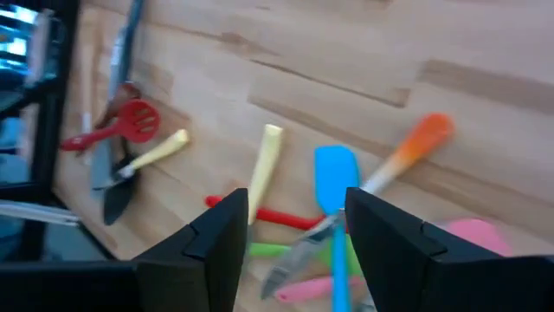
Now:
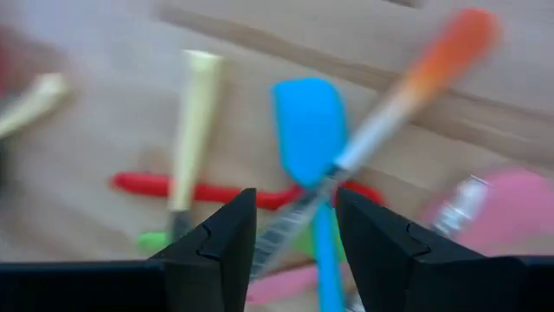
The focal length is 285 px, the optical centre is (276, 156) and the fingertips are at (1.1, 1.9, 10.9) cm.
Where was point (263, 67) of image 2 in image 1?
[309, 136]
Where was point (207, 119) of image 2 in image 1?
[271, 166]
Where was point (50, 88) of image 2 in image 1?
[180, 138]
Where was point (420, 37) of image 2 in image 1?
[405, 126]
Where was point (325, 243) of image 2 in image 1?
[340, 259]
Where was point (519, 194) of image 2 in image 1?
[480, 238]
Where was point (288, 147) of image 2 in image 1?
[319, 188]
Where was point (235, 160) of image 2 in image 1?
[285, 194]
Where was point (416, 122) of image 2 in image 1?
[404, 179]
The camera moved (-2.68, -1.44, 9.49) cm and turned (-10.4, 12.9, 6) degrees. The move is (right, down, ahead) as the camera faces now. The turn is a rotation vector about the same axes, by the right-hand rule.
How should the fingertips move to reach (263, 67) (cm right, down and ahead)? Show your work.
Same point in image 1: (309, 136)
Lens distortion: small
Without the rotation = (309, 136) rotated by (10.4, -12.9, -6) degrees = (239, 83)
Shift in x = 239 - 263 = -24 px
Pixels from centre = 239 - 276 = -37 px
Depth = (focal length * move right - pixels from centre * move ahead) / shift = (285 * (-2.68) - (-37) * 9.49) / (-24) = (-763.8 - (-351.13)) / (-24) = -412.67 / (-24) = 17.2 cm
Right of the camera = (x - centre x) * depth / focal length = (263 - 276) * 17.2 / 285 = -0.8 cm
Down from the camera = (y - centre y) * depth / focal length = (67 - 156) * 17.2 / 285 = -5.4 cm
From the fingertips = (right, down, depth) - fingertips = (-0.8, -5.4, 17.2) - (1.1, 1.9, 10.9) = (-1.9, -7.3, 6.3) cm
Between the fingers? no
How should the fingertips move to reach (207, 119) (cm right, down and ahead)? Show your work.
Same point in image 1: (271, 166)
Lens distortion: small
Without the rotation = (271, 166) rotated by (10.4, -12.9, -6) degrees = (203, 117)
Shift in x = 203 - 207 = -4 px, too small to triangulate
Estimated depth ≈ 19.5 cm
Right of the camera = (x - centre x) * depth / focal length = (207 - 276) * 19.5 / 285 = -4.7 cm
Down from the camera = (y - centre y) * depth / focal length = (119 - 156) * 19.5 / 285 = -2.5 cm
From the fingertips = (right, down, depth) - fingertips = (-4.7, -2.5, 19.5) - (1.1, 1.9, 10.9) = (-5.8, -4.4, 8.6) cm
Between the fingers? no
